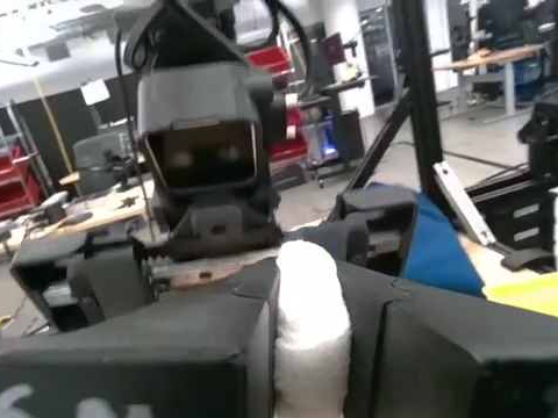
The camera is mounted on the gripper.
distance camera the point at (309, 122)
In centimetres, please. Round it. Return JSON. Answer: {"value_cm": 393}
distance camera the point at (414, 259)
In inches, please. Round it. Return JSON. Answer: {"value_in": 18}
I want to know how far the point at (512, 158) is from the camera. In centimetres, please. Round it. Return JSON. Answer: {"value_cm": 318}
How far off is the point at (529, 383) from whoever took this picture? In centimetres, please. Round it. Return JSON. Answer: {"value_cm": 4}
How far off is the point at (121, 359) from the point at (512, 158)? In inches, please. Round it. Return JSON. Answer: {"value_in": 147}
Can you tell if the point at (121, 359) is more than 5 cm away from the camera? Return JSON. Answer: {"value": false}
